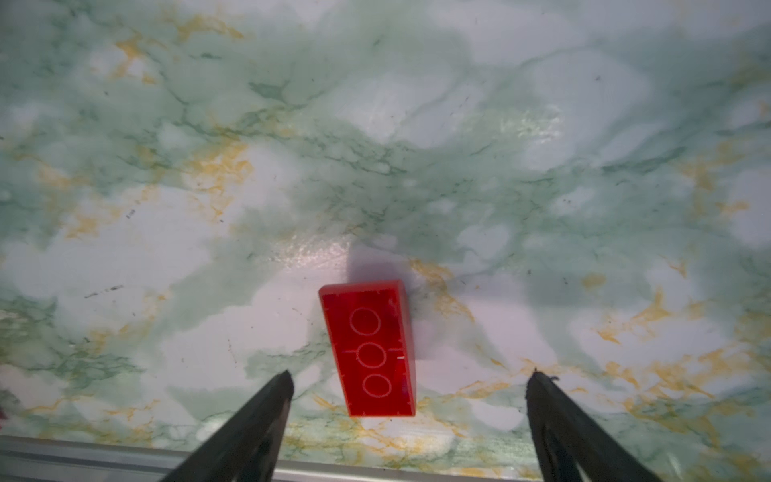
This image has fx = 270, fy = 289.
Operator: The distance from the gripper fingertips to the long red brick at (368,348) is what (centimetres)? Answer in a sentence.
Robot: The long red brick at (368,348) is located 2.5 centimetres from the end effector's fingertips.
